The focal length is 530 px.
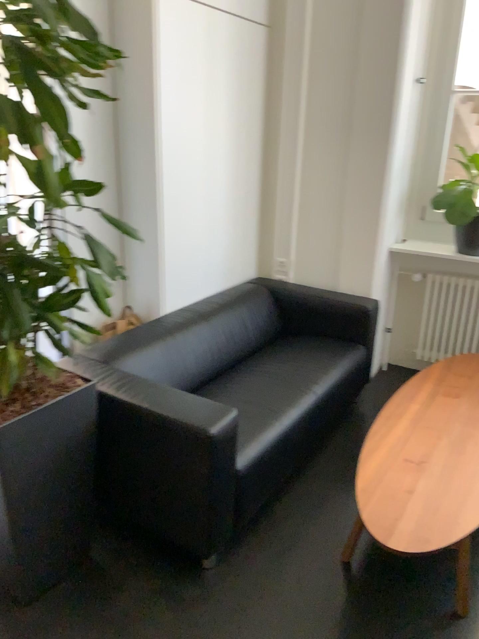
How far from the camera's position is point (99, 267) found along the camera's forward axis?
1776mm

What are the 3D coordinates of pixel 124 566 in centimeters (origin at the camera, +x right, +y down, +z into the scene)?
(-43, 96, 202)

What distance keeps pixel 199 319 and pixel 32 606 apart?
1.47 metres

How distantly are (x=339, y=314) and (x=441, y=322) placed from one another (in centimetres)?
78

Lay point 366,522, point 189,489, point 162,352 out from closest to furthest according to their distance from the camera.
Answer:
1. point 366,522
2. point 189,489
3. point 162,352

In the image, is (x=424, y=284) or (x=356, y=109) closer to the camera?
(x=356, y=109)

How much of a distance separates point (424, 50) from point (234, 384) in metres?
2.37

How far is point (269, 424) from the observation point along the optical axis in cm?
223

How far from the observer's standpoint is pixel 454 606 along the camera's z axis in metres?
1.84

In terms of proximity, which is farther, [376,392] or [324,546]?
[376,392]

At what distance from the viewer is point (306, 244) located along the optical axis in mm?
3426

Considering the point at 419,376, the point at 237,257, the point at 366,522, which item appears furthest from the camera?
the point at 237,257

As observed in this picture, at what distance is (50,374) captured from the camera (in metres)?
1.83

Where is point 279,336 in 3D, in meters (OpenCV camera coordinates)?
(0.25, 0.15, 3.30)

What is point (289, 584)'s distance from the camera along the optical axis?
196 centimetres

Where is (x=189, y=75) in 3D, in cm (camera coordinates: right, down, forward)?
(-25, -119, 268)

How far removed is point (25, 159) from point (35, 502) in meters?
1.11

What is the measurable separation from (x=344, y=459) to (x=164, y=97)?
1983 mm

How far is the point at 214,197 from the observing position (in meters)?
3.10

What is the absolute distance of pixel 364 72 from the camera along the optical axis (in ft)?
9.76

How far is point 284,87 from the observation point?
3184 mm

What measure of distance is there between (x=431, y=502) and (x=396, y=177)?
227 cm

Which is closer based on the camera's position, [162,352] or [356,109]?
[162,352]
